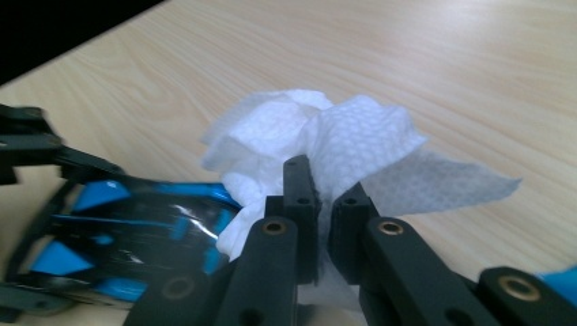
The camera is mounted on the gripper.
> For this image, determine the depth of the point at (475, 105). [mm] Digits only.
186
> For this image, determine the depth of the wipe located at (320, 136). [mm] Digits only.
96
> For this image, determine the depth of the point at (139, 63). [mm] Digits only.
310
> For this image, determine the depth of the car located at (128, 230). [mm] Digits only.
139
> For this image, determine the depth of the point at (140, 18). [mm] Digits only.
387
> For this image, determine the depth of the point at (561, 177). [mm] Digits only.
147
